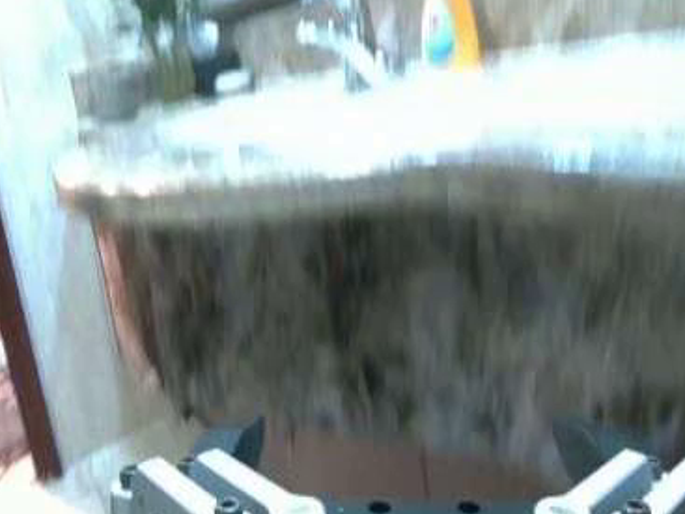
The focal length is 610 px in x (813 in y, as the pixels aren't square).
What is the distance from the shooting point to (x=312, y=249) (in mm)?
552

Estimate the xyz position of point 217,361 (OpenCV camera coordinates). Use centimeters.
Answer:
(-13.7, 8.6, 68.0)

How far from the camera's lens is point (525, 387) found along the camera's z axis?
1.510 feet

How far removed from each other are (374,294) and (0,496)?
177.9 cm

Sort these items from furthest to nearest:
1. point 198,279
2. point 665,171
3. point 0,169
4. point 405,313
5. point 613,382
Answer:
1. point 0,169
2. point 198,279
3. point 405,313
4. point 613,382
5. point 665,171

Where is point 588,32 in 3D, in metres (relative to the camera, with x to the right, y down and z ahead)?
(0.311, -0.212, 0.741)

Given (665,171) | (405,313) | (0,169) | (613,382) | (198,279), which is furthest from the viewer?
(0,169)

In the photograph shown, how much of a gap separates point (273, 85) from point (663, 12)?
40.26 inches

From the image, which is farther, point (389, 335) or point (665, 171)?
point (389, 335)

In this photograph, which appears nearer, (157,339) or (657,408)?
(657,408)

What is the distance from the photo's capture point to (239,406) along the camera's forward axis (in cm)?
67.6

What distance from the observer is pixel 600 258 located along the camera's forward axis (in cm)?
38.3

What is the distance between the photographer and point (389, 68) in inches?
43.90

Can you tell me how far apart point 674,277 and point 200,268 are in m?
0.464

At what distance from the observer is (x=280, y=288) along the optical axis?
23.21 inches

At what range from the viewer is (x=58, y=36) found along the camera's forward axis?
5.834 feet

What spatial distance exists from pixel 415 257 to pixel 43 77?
1611 millimetres

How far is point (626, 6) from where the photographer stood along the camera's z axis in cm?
69.3

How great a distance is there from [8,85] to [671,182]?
1.828 metres

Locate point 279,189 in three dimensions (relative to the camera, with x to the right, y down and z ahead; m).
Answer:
(-0.052, -0.042, 0.507)

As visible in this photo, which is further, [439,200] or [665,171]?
[439,200]

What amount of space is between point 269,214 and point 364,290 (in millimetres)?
97

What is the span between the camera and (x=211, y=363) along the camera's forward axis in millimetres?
687
